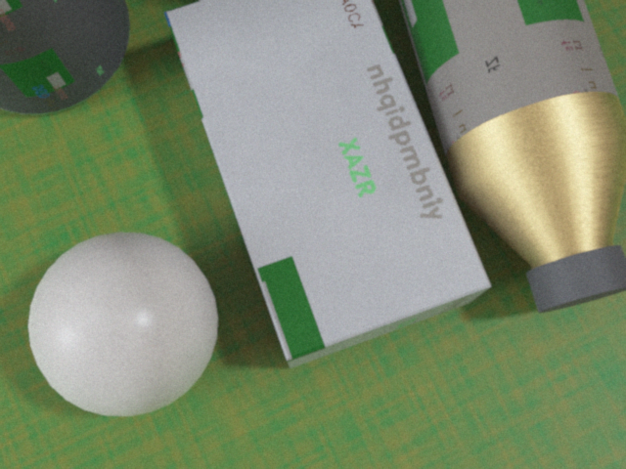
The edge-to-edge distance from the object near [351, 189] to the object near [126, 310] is 1.5 centimeters.
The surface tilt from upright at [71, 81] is 0°.
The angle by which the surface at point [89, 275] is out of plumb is 67°.
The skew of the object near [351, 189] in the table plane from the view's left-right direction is 70°.
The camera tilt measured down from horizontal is 77°.
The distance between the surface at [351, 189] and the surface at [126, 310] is 7.8 centimeters.
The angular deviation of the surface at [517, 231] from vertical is 21°.
